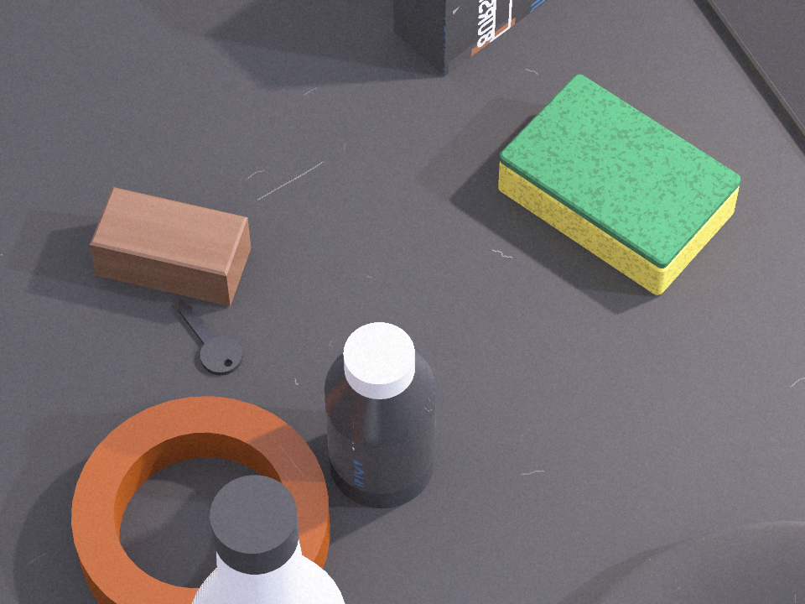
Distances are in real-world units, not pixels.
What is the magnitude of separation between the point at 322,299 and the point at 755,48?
257mm

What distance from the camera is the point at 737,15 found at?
1217 millimetres

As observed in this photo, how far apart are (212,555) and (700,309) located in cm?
25.9

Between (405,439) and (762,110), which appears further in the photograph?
(762,110)

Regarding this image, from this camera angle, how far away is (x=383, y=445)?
1033mm

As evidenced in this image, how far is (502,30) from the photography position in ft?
4.00

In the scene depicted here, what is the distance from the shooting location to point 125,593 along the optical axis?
1.04m

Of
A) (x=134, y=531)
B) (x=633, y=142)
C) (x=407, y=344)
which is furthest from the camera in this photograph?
(x=633, y=142)

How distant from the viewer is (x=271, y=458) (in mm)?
1071

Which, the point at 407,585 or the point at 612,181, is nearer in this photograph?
the point at 407,585

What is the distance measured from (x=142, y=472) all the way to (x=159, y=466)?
1.0cm

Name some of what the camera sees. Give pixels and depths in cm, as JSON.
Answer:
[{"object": "sponge", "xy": [618, 183], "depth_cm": 113.8}, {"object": "block", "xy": [171, 246], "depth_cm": 112.2}]

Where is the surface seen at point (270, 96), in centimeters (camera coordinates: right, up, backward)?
(-6.6, 10.2, -120.2)

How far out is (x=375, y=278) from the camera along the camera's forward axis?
3.764 ft

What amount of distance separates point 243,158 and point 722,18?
0.830 feet

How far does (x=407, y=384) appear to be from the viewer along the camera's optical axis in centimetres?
101.6

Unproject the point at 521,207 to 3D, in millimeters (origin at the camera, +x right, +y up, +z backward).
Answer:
(58, 46, -1168)

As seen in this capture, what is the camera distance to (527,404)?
3.647 ft
